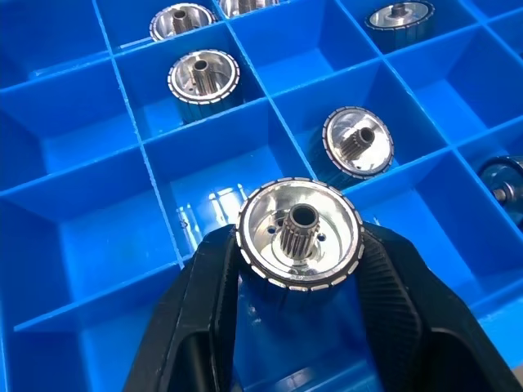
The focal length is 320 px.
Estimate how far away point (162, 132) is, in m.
0.17
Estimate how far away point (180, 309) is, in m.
0.06
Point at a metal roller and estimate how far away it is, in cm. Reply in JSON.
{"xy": [300, 230], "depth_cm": 8.1}
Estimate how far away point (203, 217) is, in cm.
15.1
